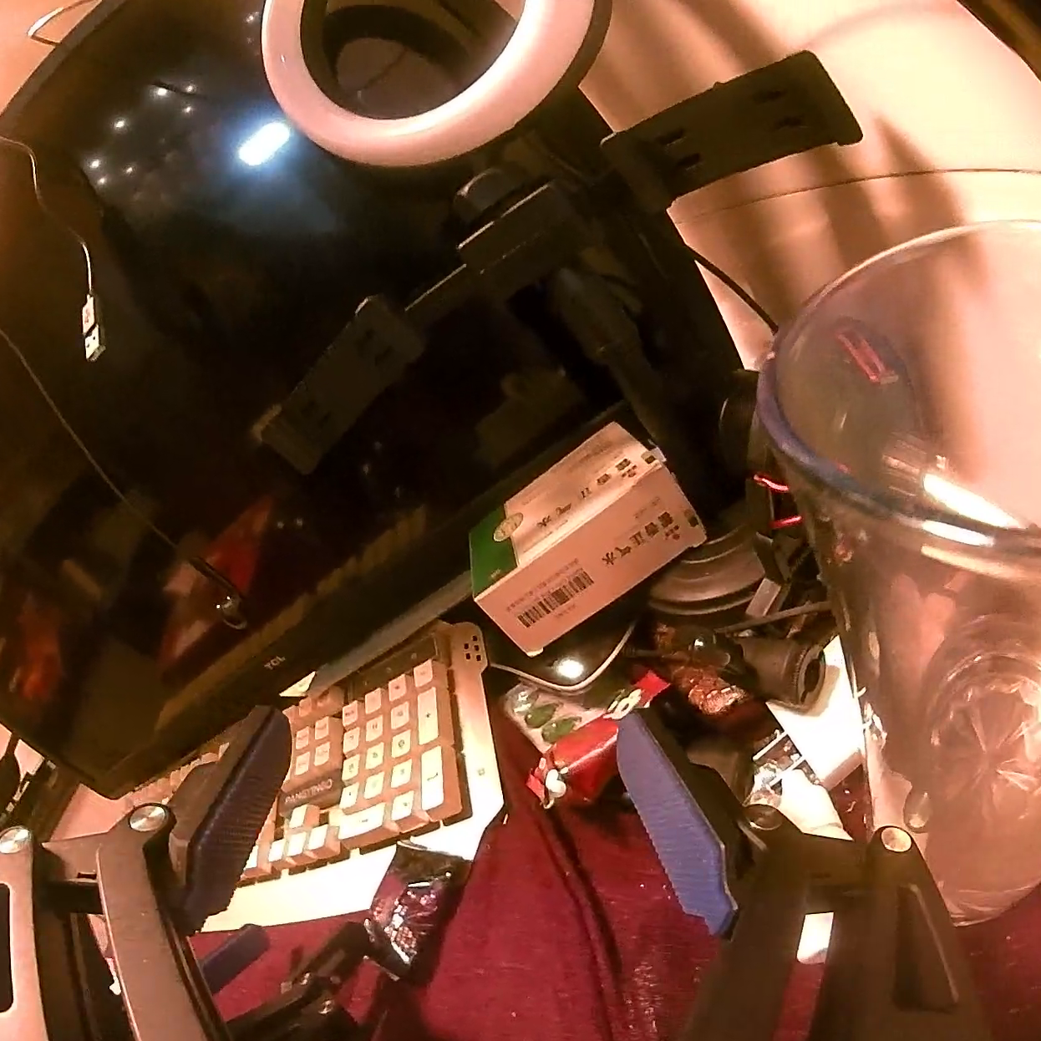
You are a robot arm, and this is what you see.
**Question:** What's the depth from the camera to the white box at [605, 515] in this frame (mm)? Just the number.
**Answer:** 201

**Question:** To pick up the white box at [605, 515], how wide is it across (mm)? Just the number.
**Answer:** 99

